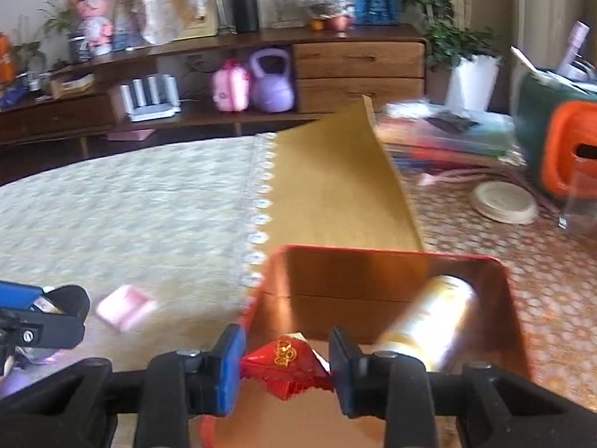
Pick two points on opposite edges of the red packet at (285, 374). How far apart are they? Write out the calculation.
Real size ≈ 2.0 cm
Opposite edges: (277, 338), (291, 398)
Size in the image = √((291 − 277)² + (398 − 338)²) = 62 px
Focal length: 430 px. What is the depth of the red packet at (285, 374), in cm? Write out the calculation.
Distance from the camera = focal length × real size / size in the image = 430 × 2.0 / 62 = 13.9 cm
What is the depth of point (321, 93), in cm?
162.1
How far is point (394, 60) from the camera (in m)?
1.50
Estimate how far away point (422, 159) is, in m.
0.55
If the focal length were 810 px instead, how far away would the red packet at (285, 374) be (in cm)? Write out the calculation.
Distance from the camera = focal length × real size / size in the image = 810 × 2.0 / 62 = 26.1 cm
